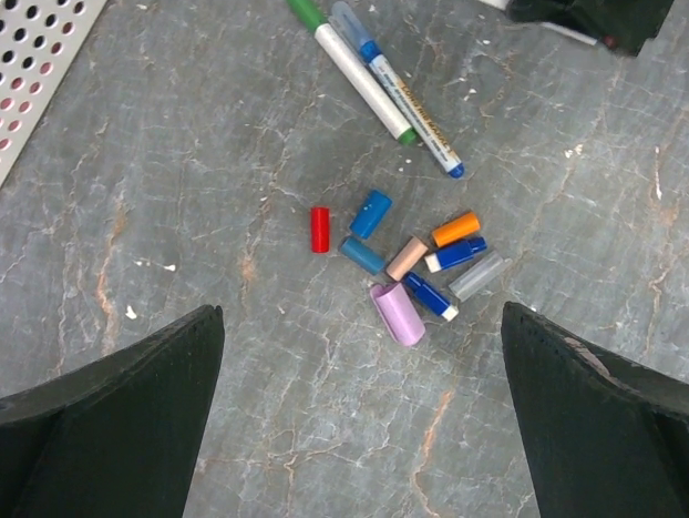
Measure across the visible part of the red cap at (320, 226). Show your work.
Physical size ≈ 3.1 cm
Opposite edges: (320, 206), (320, 253)
Size in pixels = 253 − 206 = 47 px
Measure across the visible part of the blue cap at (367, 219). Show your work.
Physical size ≈ 3.1 cm
Opposite edges: (358, 235), (383, 194)
Size in pixels = √((383 − 358)² + (235 − 194)²) = 48 px
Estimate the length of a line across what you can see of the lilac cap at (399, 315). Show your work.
Physical size ≈ 4.3 cm
Opposite edges: (384, 286), (415, 344)
Size in pixels = √((415 − 384)² + (344 − 286)²) = 66 px
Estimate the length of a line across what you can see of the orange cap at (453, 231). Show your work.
Physical size ≈ 3.2 cm
Opposite edges: (434, 241), (478, 219)
Size in pixels = √((478 − 434)² + (241 − 219)²) = 49 px
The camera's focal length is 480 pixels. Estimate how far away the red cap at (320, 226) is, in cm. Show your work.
Distance from the camera = focal length × physical size ÷ size in pixels = 480 × 3.1 ÷ 47 = 31.7 cm
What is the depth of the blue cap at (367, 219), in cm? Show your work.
Distance from the camera = focal length × physical size ÷ size in pixels = 480 × 3.1 ÷ 48 = 31.0 cm
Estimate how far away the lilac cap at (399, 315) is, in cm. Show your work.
Distance from the camera = focal length × physical size ÷ size in pixels = 480 × 4.3 ÷ 66 = 31.3 cm
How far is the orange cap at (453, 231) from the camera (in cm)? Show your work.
Distance from the camera = focal length × physical size ÷ size in pixels = 480 × 3.2 ÷ 49 = 31.3 cm
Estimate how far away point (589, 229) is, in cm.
31.6
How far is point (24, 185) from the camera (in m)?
0.344
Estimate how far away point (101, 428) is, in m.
0.080
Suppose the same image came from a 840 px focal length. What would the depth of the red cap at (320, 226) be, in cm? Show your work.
Distance from the camera = focal length × physical size ÷ size in pixels = 840 × 3.1 ÷ 47 = 55.4 cm
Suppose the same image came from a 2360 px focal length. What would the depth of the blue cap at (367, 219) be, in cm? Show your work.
Distance from the camera = focal length × physical size ÷ size in pixels = 2360 × 3.1 ÷ 48 = 152.4 cm
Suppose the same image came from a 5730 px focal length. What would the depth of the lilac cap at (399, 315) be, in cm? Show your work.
Distance from the camera = focal length × physical size ÷ size in pixels = 5730 × 4.3 ÷ 66 = 373.3 cm
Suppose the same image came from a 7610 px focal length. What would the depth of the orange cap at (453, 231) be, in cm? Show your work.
Distance from the camera = focal length × physical size ÷ size in pixels = 7610 × 3.2 ÷ 49 = 497.0 cm
